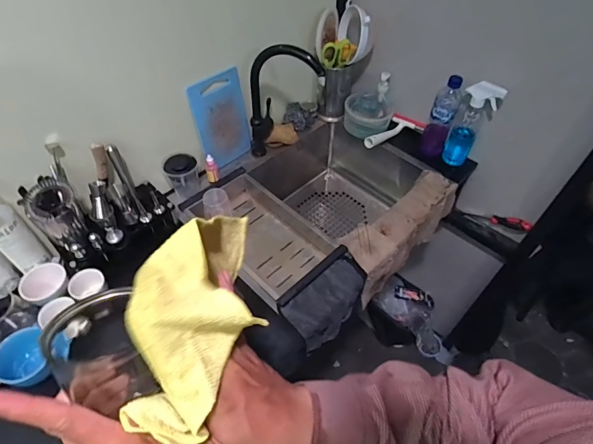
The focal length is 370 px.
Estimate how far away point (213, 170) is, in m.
0.933
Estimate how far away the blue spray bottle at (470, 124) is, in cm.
93.1
